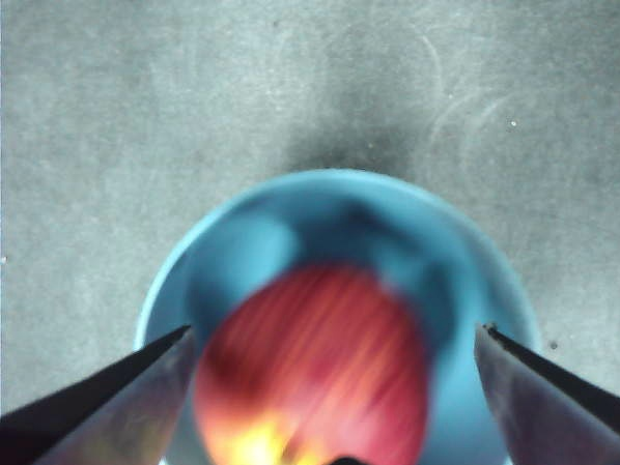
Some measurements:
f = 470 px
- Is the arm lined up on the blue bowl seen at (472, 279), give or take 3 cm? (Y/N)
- N.
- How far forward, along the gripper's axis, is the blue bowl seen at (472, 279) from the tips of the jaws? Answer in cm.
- Around 3.1 cm.
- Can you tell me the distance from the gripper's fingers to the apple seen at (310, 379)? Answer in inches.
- Around 0.6 in.
